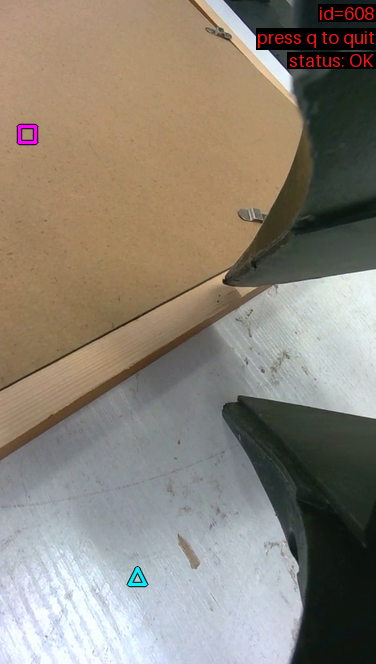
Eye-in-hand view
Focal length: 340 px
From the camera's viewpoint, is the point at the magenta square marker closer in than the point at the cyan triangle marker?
Nope
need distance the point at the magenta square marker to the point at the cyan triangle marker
190 mm
